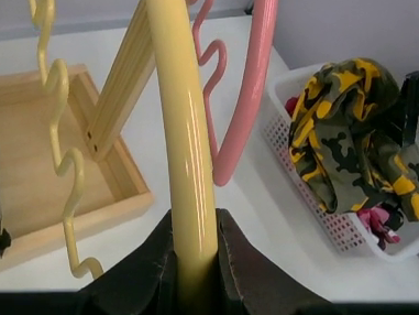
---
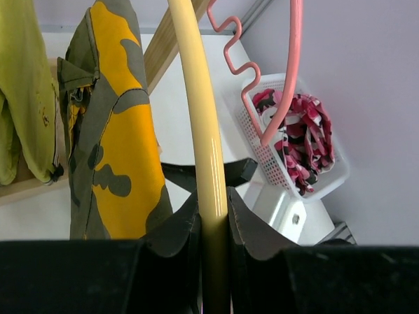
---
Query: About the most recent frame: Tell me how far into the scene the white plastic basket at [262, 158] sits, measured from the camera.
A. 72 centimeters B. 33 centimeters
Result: A
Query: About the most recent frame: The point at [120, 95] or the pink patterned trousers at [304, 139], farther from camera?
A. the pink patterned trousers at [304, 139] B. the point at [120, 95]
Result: A
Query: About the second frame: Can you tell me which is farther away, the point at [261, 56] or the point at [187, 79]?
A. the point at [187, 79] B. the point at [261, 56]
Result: B
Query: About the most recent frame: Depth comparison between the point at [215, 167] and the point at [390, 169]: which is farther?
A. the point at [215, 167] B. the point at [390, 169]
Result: B
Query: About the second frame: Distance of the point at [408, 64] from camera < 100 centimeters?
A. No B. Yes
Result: B
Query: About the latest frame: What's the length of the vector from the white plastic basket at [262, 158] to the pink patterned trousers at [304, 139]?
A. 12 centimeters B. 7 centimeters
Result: A
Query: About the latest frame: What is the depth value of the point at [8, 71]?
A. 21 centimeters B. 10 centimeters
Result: A
